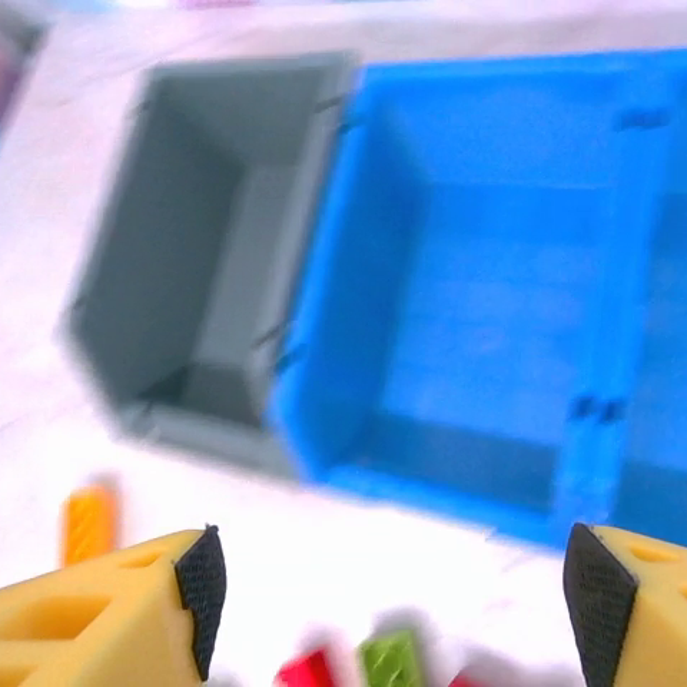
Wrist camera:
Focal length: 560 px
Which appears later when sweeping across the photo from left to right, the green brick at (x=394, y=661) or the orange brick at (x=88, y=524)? the green brick
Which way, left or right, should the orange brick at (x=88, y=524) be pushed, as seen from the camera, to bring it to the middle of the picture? right
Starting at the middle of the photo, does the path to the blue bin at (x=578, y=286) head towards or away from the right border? towards
